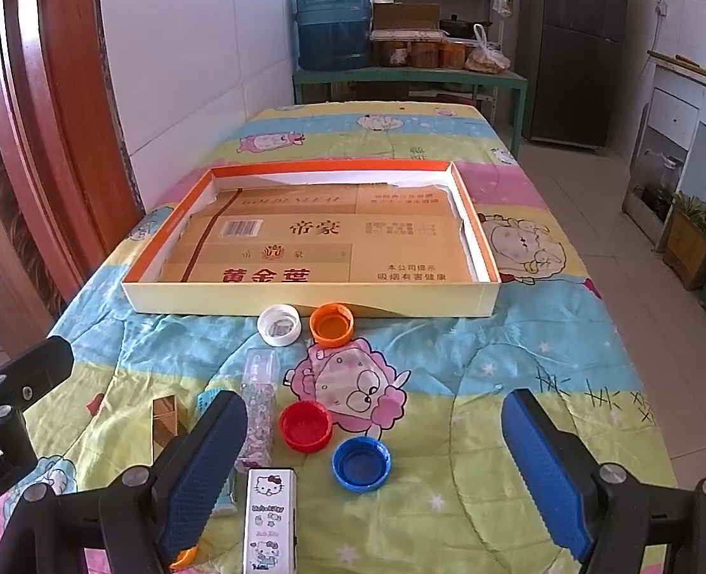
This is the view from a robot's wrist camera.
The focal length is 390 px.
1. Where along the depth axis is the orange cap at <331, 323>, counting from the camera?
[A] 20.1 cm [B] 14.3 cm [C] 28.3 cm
C
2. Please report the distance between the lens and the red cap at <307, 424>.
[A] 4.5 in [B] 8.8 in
B
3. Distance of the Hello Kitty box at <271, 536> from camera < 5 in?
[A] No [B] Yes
A
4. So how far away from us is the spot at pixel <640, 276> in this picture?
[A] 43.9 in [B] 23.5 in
A
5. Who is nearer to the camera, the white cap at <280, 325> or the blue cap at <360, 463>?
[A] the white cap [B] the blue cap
B
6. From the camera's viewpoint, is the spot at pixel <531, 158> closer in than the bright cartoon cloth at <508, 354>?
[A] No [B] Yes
A
